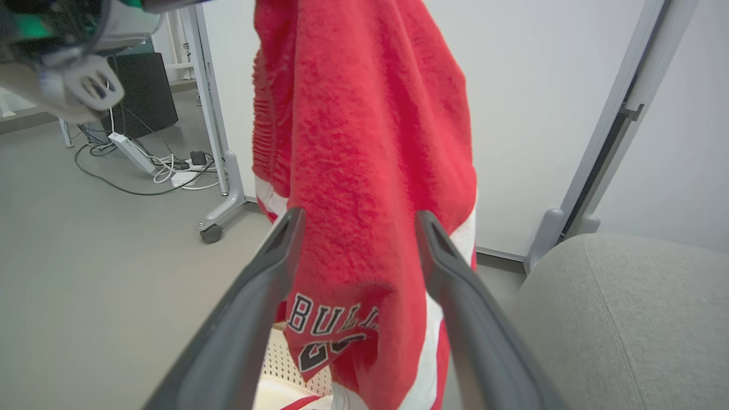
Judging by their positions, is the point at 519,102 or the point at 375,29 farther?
the point at 519,102

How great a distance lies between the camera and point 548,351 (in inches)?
13.26

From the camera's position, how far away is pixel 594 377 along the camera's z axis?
25.5 cm

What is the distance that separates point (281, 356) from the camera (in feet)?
1.562

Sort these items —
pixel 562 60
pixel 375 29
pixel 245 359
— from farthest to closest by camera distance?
1. pixel 562 60
2. pixel 375 29
3. pixel 245 359

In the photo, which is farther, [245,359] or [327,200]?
[327,200]

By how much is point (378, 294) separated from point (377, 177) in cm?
5.2

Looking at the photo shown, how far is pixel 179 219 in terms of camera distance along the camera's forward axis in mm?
962

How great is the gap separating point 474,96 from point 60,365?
1.024m

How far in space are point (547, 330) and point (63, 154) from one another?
7.182 feet

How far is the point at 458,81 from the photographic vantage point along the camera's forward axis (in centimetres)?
14.0

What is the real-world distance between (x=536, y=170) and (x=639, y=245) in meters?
0.289

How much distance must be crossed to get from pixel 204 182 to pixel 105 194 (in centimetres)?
37.7

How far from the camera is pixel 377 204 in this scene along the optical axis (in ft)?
0.391

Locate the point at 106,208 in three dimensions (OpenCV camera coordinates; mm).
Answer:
(-956, 16, 1007)

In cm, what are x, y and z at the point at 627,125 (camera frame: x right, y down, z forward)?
(53.1, -15.7, 52.8)

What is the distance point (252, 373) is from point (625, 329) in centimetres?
36.8

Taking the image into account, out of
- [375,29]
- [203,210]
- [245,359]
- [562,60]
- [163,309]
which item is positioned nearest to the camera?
[245,359]

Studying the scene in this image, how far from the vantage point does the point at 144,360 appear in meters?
0.545

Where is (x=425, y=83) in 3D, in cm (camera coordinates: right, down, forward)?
(3.1, -6.0, 13.6)

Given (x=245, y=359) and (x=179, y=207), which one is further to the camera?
(x=179, y=207)

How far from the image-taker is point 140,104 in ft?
5.600

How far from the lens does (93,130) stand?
4.852ft
